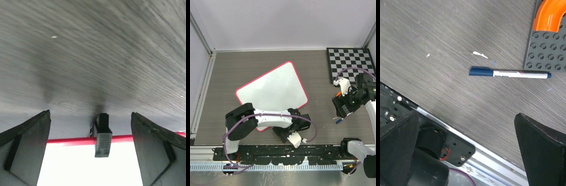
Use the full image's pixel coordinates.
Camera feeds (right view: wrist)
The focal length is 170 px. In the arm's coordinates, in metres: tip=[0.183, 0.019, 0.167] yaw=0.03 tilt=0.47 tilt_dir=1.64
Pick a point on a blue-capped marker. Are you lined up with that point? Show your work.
Blue-capped marker: at (509, 73)
Where the gripper would land: (469, 70)
Error right in the picture ≈ 0.068 m
Error up in the picture ≈ -0.005 m
Picture right, in the arm's axes = (cos(yaw), sin(yaw)) = (cos(0.03), sin(0.03)) = (1.000, 0.030)
Picture up, in the arm's axes = (-sin(yaw), cos(yaw)) = (-0.030, 1.000)
Move = error right * picture right + error up * picture up = 0.068 * (1.000, 0.030) + (-0.005) * (-0.030, 1.000) = (0.068, -0.003) m
New position = tip + move = (0.183, 0.019) + (0.068, -0.003) = (0.251, 0.016) m
Length of the move = sqrt(0.068^2 + (-0.003)^2) = 0.068 m
Lined up (within 0.02 m)? 0.068 >= 0.02, so no
